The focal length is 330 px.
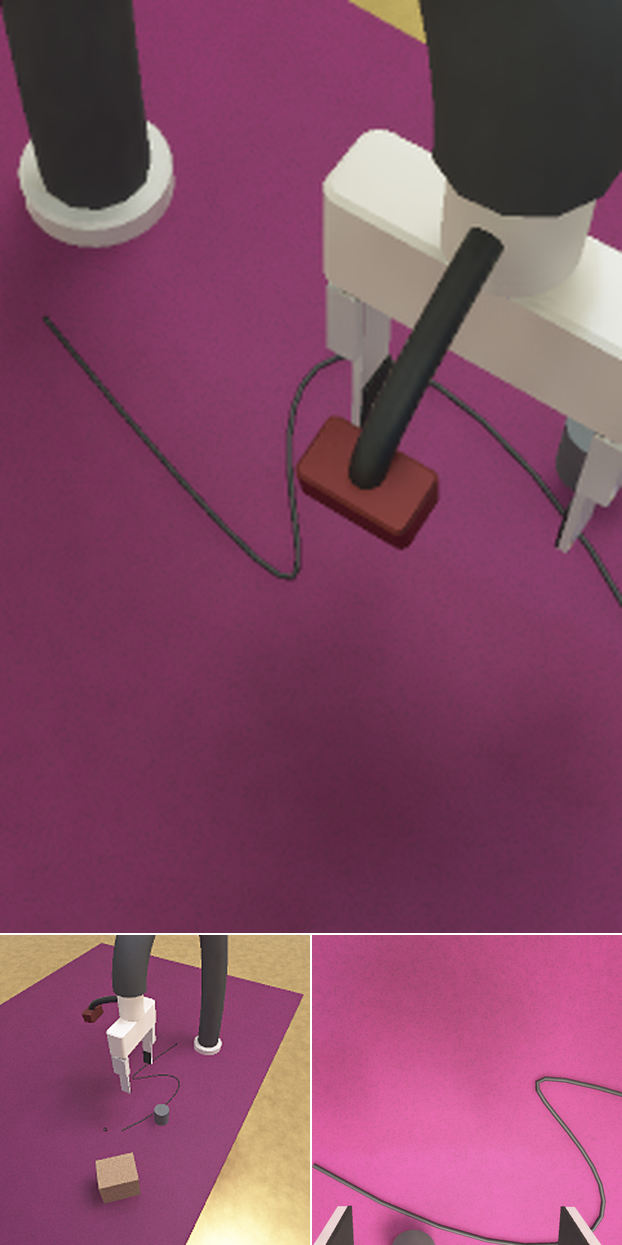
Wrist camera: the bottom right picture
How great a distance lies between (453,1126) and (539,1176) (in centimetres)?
8.2

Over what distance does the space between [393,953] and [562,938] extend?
121 millimetres

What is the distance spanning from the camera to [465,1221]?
27.3 cm

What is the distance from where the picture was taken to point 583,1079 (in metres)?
0.256

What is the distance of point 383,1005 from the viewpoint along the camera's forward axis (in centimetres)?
23.7

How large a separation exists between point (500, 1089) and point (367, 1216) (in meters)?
0.151

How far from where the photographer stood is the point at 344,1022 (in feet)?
0.778

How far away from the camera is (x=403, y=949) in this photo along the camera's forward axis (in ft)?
0.756

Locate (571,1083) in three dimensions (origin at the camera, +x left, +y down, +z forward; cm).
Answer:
(-8.0, -0.5, 25.2)

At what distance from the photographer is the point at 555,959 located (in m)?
0.238

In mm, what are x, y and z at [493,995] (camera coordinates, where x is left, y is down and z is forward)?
(-20, -69, 240)

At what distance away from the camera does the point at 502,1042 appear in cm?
24.7

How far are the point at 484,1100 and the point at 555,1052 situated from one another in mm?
65

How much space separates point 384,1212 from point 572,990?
0.228 meters

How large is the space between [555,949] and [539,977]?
2.2 centimetres

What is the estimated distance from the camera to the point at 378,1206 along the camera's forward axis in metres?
0.266

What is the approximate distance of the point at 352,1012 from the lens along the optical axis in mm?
236

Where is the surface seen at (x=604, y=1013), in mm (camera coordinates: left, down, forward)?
(-102, -57, 247)
